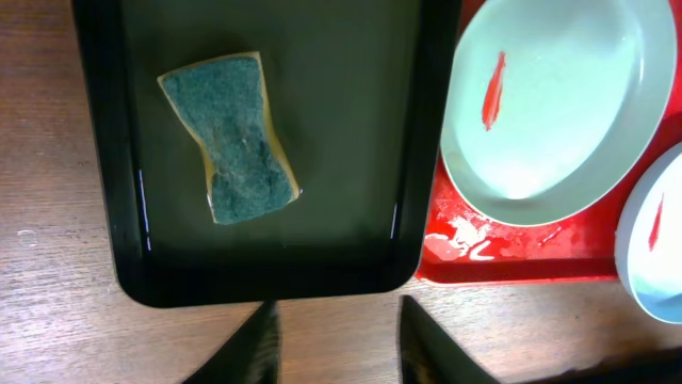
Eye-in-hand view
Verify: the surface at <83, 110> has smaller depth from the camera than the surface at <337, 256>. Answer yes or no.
Yes

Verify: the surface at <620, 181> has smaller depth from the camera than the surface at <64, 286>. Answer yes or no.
No

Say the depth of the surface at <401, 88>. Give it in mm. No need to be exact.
231

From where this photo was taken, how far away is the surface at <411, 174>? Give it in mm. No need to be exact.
240

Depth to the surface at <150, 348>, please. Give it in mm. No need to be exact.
259

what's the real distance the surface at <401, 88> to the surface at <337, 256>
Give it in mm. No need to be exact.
130

